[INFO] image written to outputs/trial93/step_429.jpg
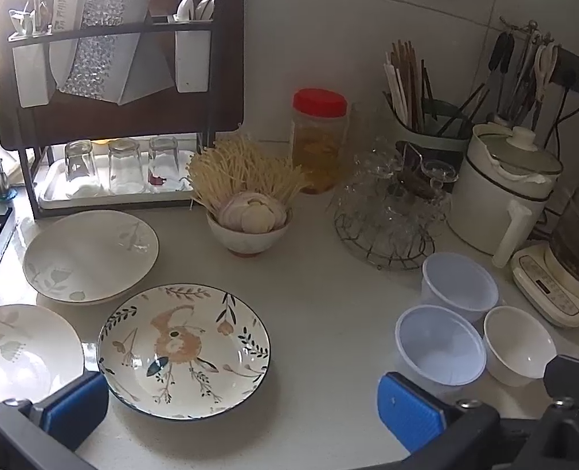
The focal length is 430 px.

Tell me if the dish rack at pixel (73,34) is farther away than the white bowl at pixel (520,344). No
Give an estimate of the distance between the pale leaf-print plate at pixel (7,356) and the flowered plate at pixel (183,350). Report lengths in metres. 0.210 meters
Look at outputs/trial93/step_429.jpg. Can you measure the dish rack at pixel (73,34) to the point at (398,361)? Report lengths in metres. 0.586 meters
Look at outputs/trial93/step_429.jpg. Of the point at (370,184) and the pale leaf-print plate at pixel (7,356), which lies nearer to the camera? The pale leaf-print plate at pixel (7,356)
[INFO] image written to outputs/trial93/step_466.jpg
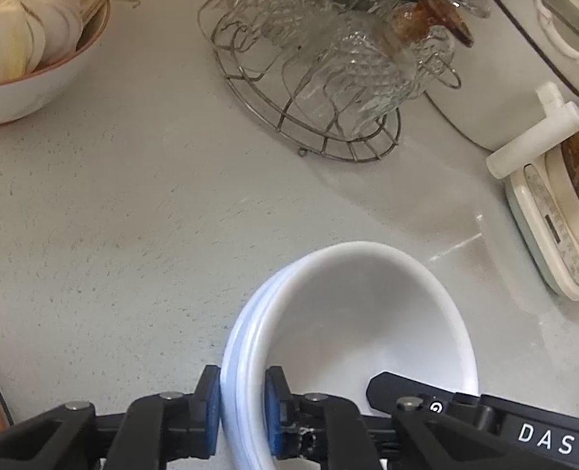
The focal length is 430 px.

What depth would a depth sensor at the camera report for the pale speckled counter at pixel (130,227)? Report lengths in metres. 0.214 meters
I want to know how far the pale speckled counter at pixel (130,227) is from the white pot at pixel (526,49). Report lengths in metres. 0.360 meters
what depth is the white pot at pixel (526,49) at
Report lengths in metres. 0.321 meters
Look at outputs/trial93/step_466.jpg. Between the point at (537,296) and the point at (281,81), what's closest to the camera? The point at (281,81)
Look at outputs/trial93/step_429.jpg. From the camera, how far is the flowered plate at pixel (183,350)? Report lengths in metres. 0.453 meters
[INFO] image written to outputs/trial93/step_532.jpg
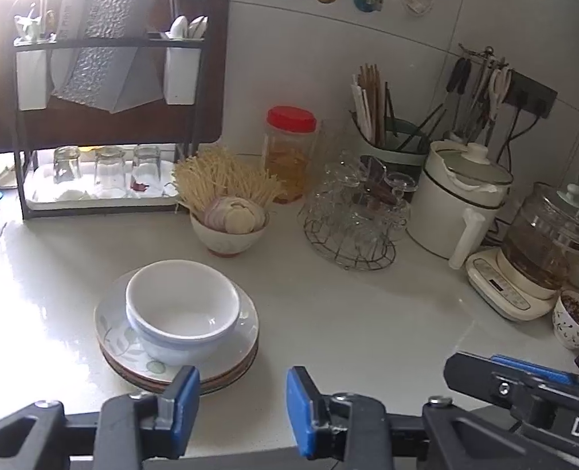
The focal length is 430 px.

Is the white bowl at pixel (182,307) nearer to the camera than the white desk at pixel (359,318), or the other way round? The white bowl
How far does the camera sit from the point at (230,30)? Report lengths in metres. 0.717 meters
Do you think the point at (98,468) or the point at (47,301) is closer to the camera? The point at (98,468)
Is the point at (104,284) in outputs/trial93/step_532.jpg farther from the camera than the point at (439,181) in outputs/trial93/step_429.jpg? No
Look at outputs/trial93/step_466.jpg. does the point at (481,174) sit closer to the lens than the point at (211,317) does No
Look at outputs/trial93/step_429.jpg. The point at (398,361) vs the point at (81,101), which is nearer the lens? The point at (398,361)
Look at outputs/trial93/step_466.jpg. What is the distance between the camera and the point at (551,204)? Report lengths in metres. 0.408 meters
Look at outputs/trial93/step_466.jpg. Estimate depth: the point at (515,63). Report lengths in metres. 0.337 meters
